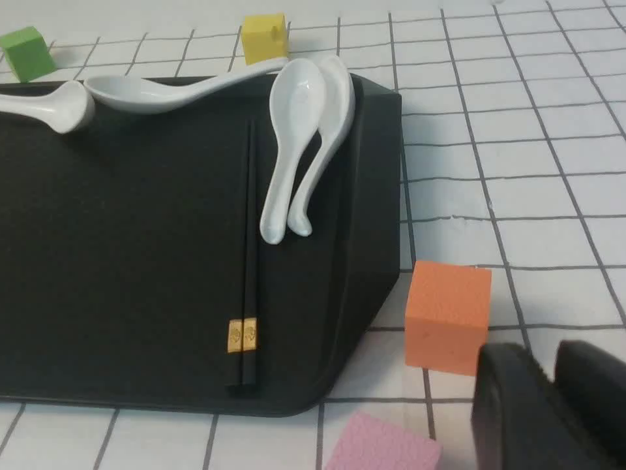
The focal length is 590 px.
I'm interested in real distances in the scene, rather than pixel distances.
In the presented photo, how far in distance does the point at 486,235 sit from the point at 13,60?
0.446 m

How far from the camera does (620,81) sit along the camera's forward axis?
0.456 m

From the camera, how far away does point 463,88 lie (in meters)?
0.471

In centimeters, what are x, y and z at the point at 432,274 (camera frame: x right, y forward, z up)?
(5.6, 27.9, -1.9)

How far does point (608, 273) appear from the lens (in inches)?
12.55

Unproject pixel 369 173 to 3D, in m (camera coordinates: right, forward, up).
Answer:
(0.033, 0.352, 0.037)

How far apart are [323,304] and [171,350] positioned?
8.2 centimetres

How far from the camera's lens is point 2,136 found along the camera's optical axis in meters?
0.472

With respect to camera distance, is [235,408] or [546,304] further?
[546,304]

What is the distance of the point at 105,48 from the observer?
0.583 meters

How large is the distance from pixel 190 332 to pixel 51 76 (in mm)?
362

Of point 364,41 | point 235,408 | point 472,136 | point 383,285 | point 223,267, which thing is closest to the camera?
point 235,408

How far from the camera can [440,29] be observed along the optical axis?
1.800 ft

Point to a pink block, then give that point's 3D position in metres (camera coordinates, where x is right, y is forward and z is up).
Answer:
[377, 451], at (0.024, 0.217, -0.080)

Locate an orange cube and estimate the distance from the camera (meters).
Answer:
(447,313), 0.261 meters

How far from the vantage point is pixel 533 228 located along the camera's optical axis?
348 millimetres

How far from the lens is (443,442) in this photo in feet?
0.840

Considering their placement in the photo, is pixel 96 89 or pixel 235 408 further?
pixel 96 89

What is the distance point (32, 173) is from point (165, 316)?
19.1 centimetres
